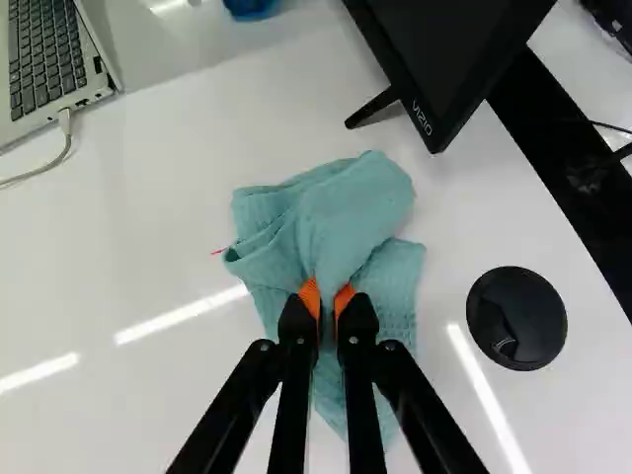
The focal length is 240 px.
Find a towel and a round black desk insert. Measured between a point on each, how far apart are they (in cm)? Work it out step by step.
Towel: at (346, 218), depth ≈ 17.3 cm
Round black desk insert: at (515, 316), depth ≈ 20.7 cm
Offset in the image plane ≈ 17.4 cm
Depth offset = 20.7 - 17.3 = 3.4 cm
Straight-line distance = √(offset in the image plane² + depth offset²) = √(17.4² + 3.4²) = 17.7 cm
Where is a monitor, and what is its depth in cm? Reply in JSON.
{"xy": [454, 50], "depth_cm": 14.1}
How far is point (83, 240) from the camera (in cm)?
23.2
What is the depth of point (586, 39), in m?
0.267
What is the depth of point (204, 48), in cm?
28.4
